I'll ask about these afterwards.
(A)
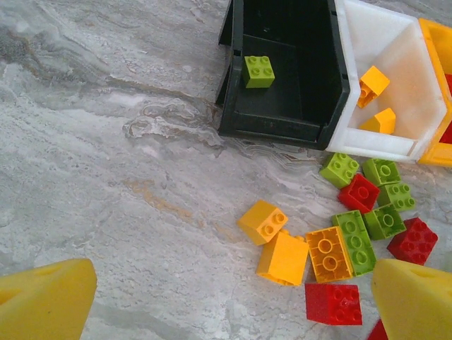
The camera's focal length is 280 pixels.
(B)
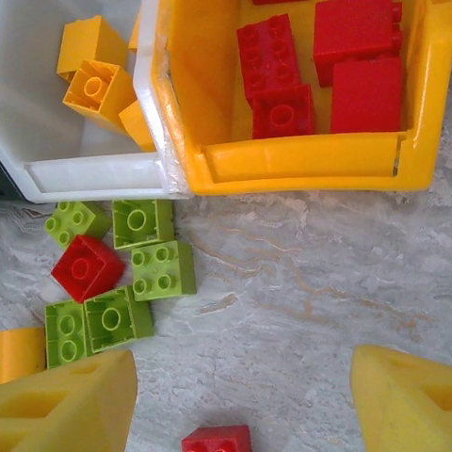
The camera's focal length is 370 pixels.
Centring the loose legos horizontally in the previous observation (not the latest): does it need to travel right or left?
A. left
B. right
A
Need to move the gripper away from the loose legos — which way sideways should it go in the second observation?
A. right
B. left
A
